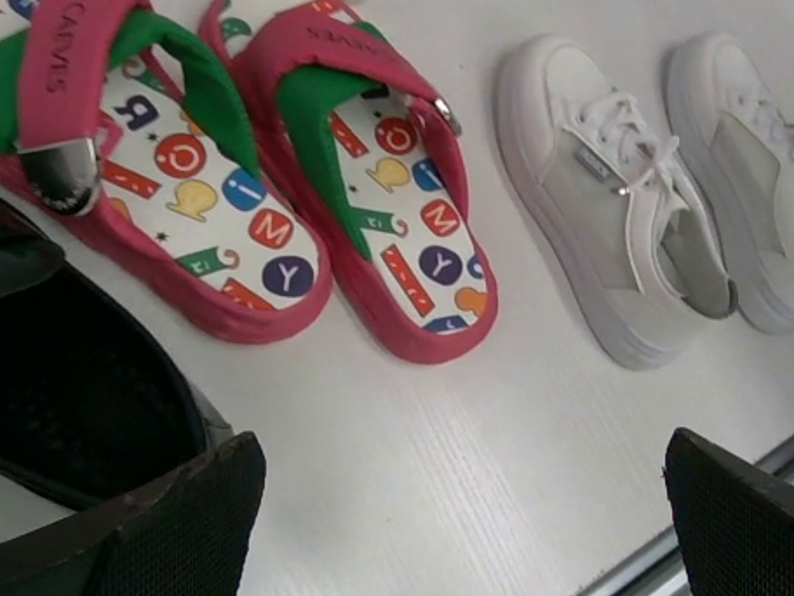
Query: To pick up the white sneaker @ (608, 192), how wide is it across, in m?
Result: 0.097 metres
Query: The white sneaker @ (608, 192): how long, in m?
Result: 0.231 metres
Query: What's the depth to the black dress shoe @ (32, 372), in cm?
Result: 31.6 centimetres
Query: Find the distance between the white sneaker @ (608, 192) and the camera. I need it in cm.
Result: 43.0 centimetres
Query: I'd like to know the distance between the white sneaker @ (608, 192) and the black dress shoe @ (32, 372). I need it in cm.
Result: 33.4 centimetres
